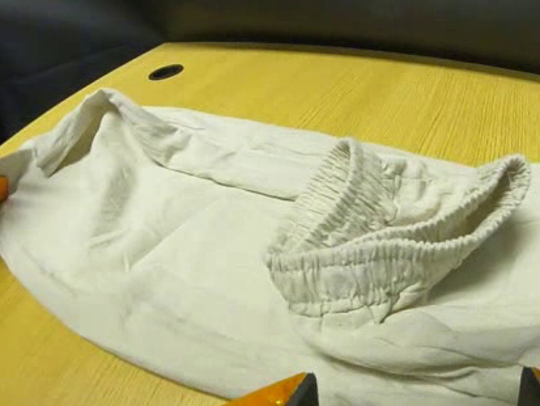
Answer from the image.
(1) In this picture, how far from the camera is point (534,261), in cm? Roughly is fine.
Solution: 20 centimeters
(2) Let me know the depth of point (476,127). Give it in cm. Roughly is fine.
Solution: 38 centimeters
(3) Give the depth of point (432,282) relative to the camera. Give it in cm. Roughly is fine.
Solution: 20 centimeters
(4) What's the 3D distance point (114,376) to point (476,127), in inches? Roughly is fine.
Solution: 16 inches
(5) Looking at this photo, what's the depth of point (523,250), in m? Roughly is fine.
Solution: 0.21 meters
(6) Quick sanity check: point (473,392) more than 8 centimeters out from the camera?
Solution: yep
